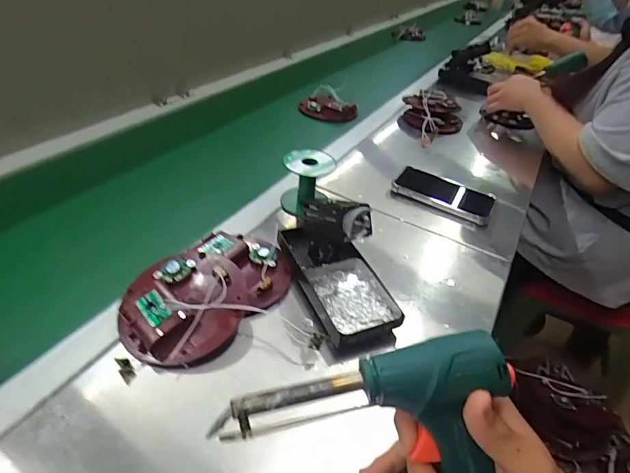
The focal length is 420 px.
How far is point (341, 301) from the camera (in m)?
0.437
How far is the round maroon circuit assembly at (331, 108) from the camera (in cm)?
85.3
